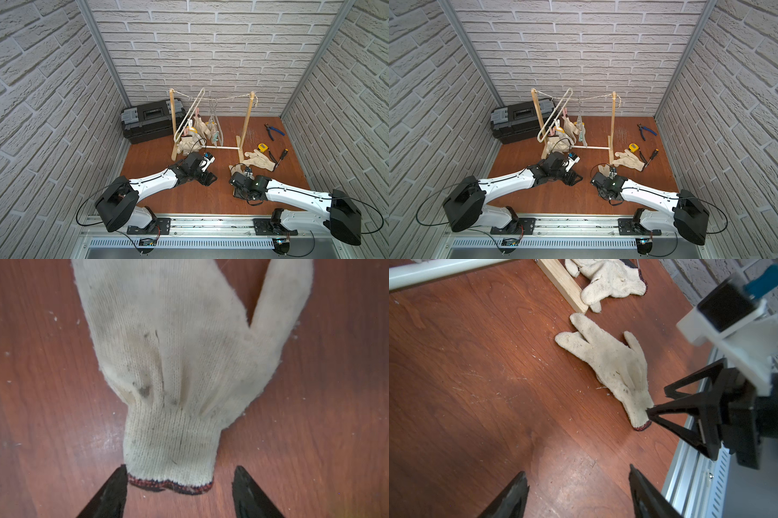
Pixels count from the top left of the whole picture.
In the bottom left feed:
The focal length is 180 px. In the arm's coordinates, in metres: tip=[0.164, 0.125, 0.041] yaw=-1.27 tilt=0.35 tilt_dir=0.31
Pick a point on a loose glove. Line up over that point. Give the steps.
Loose glove: pixel (169, 343)
Going straight down, the gripper lands at: (182, 459)
Gap right in the image ≈ -0.007 m
Gap up in the image ≈ 0.067 m
Image right, in the arm's axes = (cos(yaw), sin(yaw)) = (cos(-1.27), sin(-1.27)) = (0.296, -0.955)
Image up, in the arm's axes = (-sin(yaw), cos(yaw)) = (0.955, 0.296)
Move = gap right × image right + gap up × image up = -0.007 × (0.296, -0.955) + 0.067 × (0.955, 0.296) = (0.062, 0.027) m
Target = tip + move = (0.164, 0.125) + (0.062, 0.027) = (0.226, 0.152) m
Length of the move = √(0.062² + 0.027²) = 0.068 m
Lined up to begin with (within 0.02 m)? 0.068 ≥ 0.02, so no
